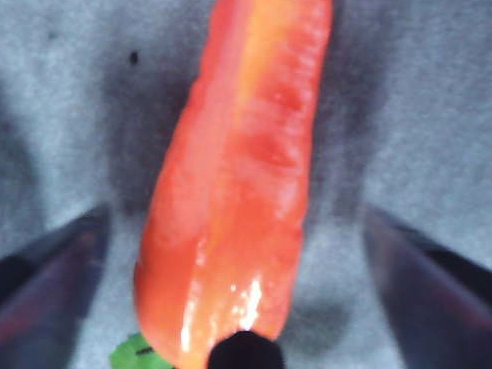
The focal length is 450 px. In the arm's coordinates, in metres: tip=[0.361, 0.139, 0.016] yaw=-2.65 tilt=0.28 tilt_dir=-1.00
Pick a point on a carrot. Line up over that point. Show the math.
Carrot: at (245, 130)
Spot straight below the gripper: (237, 214)
Gap right in the image ≈ 0.002 m
Gap up in the image ≈ 0.027 m
Image right, in the arm's axes = (cos(yaw), sin(yaw)) = (cos(-2.65), sin(-2.65)) = (-0.882, -0.472)
Image up, in the arm's axes = (-sin(yaw), cos(yaw)) = (0.472, -0.882)
Move = gap right × image right + gap up × image up = 0.002 × (-0.882, -0.472) + 0.027 × (0.472, -0.882) = (0.011, -0.025) m
Goal = tip + move = (0.361, 0.139) + (0.011, -0.025) = (0.372, 0.114) m
Length of the move = √(0.011² + (-0.025)²) = 0.027 m
Lined up already (within 0.02 m)? 0.027 ≥ 0.02, so no
